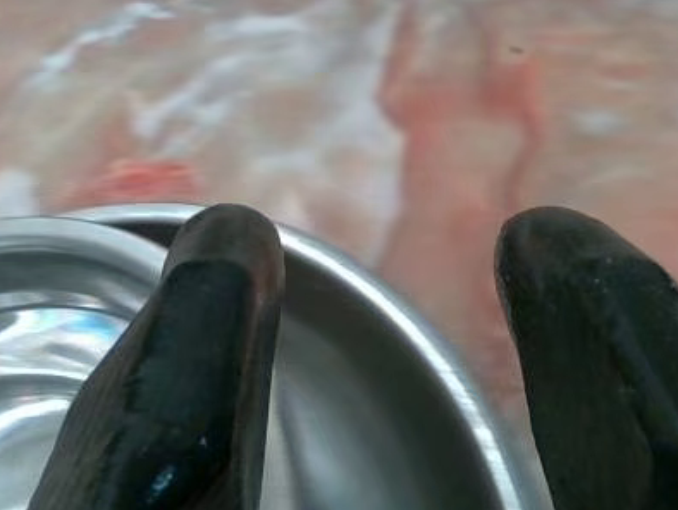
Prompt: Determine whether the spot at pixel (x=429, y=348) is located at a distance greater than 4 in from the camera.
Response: yes

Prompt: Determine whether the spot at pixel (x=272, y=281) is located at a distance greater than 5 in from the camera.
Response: no

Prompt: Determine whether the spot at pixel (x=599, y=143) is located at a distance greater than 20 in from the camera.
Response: no

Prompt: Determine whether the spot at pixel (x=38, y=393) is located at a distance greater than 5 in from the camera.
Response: yes

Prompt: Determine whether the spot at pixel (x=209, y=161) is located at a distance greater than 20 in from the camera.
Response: no

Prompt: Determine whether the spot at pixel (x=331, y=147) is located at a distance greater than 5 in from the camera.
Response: yes

